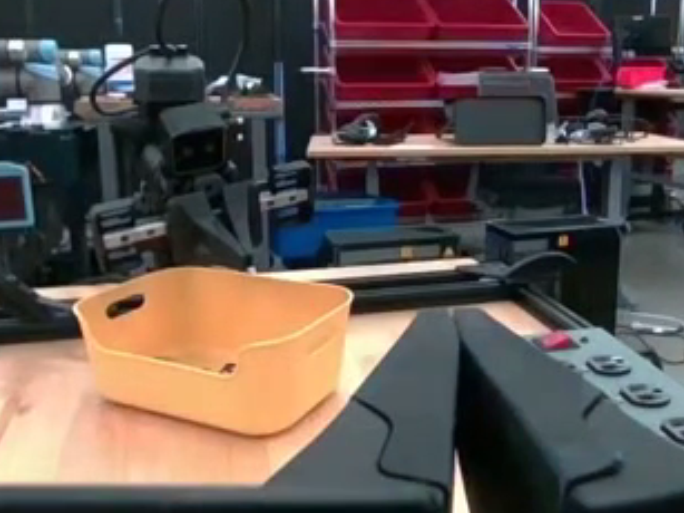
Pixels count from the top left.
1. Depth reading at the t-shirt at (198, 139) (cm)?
I'd need a view that shows the t-shirt, and this one doesn't.
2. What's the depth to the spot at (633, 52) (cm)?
About 424 cm.
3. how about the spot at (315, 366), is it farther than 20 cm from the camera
Yes
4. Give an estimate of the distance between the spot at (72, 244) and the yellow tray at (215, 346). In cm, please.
Close to 224 cm.
